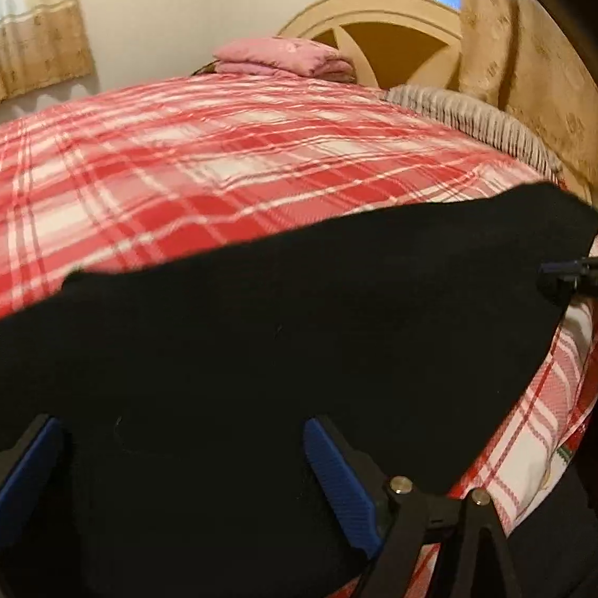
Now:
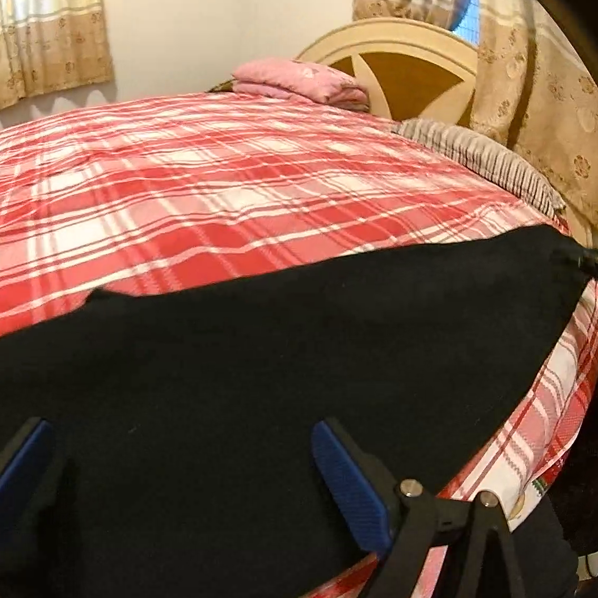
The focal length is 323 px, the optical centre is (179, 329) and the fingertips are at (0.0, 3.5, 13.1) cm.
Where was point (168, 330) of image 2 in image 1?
[151, 306]
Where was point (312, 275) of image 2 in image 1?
[305, 241]
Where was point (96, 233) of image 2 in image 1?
[77, 216]
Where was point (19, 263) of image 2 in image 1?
out of view
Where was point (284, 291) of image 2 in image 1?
[277, 259]
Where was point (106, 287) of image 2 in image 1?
[86, 268]
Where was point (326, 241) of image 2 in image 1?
[322, 203]
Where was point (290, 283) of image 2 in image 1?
[281, 251]
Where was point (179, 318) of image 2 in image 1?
[163, 292]
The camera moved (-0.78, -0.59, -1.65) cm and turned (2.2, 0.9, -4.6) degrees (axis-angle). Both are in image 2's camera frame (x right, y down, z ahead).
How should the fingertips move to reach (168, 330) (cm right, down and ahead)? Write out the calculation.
Match in image 1: (151, 306)
Lens distortion: small
Without the rotation = (151, 306) rotated by (-2.2, -0.9, 4.6) degrees = (147, 316)
Shift in x = 147 − 168 = -21 px
Pixels from centre = 147 − 179 = -32 px
Depth = (focal length × move right − pixels from centre × move ahead) ÷ shift = (323 × (-0.78) − (-32) × (-1.65)) ÷ (-21) = (-251.94 − 52.8) ÷ (-21) = -304.74 ÷ (-21) = 14.5 cm
Right of the camera = (x − centre x) × depth ÷ focal length = (168 − 179) × 14.5 ÷ 323 = -0.5 cm
Down from the camera = (y − centre y) × depth ÷ focal length = (330 − 329) × 14.5 ÷ 323 = 0.0 cm
Offset = (right, down, depth) − fingertips = (-0.5, 0.0, 14.5) − (0.0, 3.5, 13.1) = (-0.5, -3.5, 1.4) cm
Between the fingers? no
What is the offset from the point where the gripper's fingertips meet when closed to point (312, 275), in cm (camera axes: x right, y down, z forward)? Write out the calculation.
Match in image 1: (305, 241)
Lens distortion: too large to triangulate
Depth by eye ≈ 18.2 cm
Right of the camera ≈ 8.0 cm
Down from the camera ≈ -3.3 cm
Offset = (right, down, depth) − fingertips = (8.0, -3.3, 18.2) − (0.0, 3.5, 13.1) = (8.0, -6.8, 5.1) cm
Between the fingers? no
